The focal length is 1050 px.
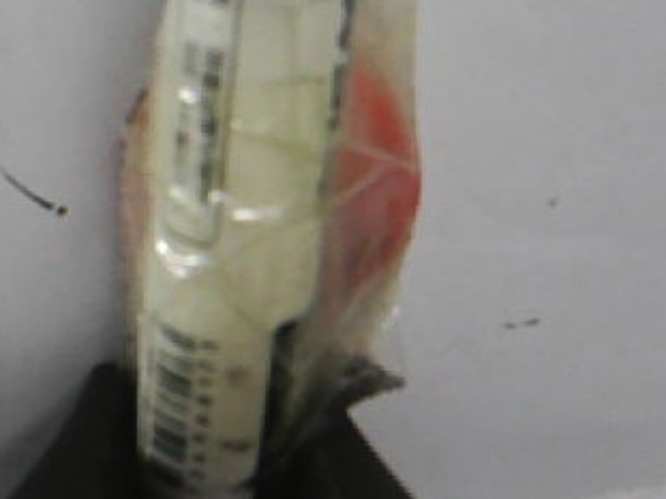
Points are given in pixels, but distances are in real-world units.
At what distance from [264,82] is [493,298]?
0.050 meters

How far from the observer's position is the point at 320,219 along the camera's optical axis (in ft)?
0.294

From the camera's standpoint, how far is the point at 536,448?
0.131m

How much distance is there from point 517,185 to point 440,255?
11 mm

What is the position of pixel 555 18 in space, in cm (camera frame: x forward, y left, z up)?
(10.9, -2.3, 2.4)

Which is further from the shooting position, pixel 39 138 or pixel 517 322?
pixel 517 322

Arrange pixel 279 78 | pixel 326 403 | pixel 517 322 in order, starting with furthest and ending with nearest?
pixel 517 322, pixel 326 403, pixel 279 78

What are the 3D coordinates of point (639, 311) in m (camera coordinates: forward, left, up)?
(0.125, -0.034, -0.007)

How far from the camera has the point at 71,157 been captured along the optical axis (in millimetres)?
105

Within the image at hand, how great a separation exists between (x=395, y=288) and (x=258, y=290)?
0.084 ft

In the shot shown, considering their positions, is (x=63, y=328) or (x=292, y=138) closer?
(x=292, y=138)

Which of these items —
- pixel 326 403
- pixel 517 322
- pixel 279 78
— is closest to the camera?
pixel 279 78

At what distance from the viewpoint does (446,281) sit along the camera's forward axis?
0.120 metres

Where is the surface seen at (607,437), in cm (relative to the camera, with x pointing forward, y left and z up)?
(13.2, -3.2, -2.2)

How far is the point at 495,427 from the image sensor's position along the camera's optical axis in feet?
0.424

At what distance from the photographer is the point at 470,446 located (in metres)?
0.130

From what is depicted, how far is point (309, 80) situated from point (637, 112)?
0.046 m

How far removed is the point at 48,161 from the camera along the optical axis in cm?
10.5

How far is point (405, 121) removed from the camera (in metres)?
0.099

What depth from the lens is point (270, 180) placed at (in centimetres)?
8.4

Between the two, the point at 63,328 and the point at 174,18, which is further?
the point at 63,328

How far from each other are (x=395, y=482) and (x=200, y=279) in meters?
0.025
